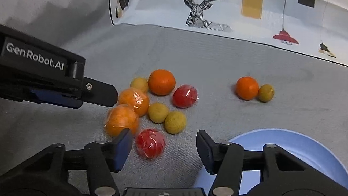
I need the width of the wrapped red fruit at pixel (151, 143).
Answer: Maybe 3.0 cm.
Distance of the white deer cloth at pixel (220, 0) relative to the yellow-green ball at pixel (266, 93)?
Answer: Close to 35.2 cm.
